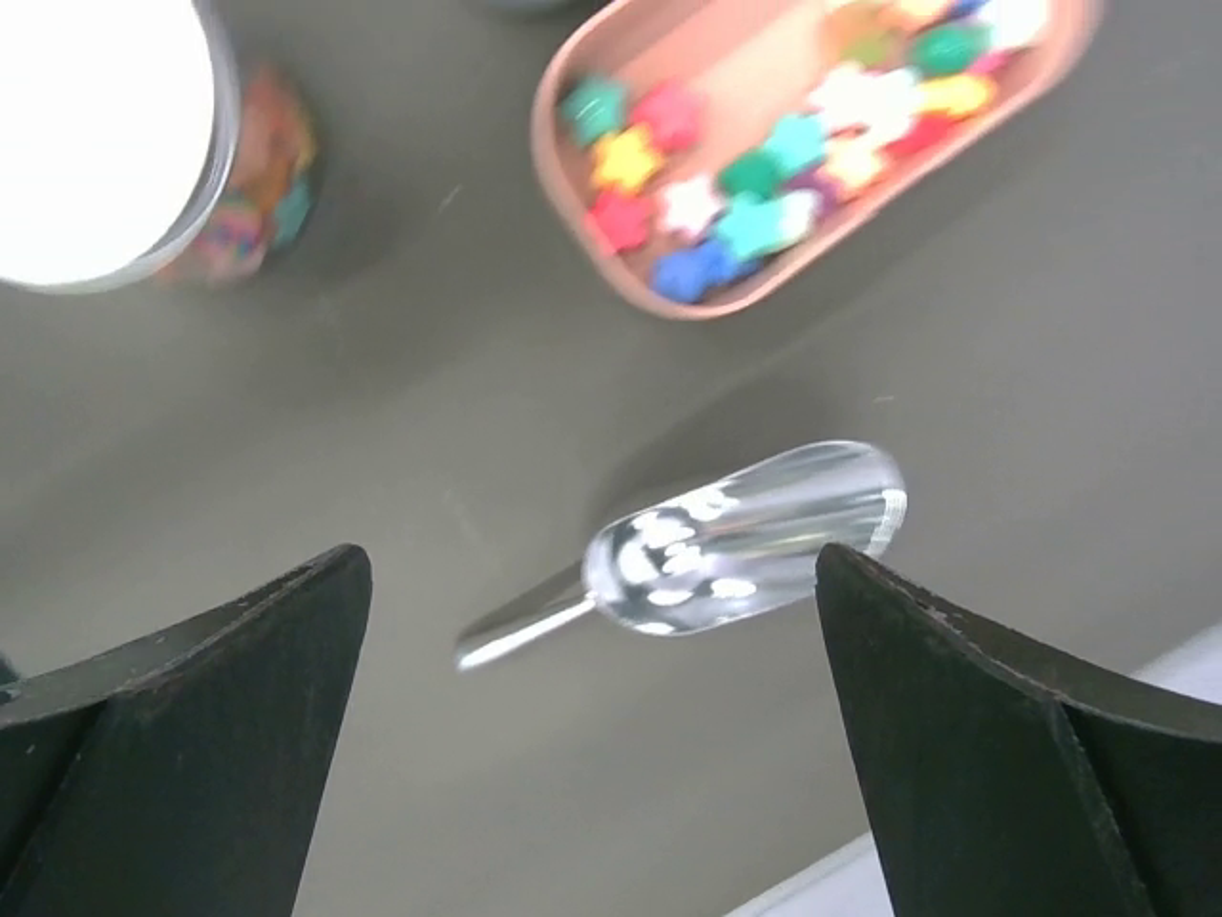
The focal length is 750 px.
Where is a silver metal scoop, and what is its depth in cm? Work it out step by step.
Location: (718, 554)
Endpoints: (457, 662), (901, 483)
Span in the image = √((901 - 457)² + (662 - 483)²) = 479 px
True span ≈ 18.5 cm
Distance = focal length · true span / span in the image = 750 · 18.5 / 479 = 29.0 cm
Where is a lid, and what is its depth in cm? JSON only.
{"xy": [107, 85], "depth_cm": 16.6}
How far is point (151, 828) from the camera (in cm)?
7.8
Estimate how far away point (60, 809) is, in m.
0.07
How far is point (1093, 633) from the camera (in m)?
0.35
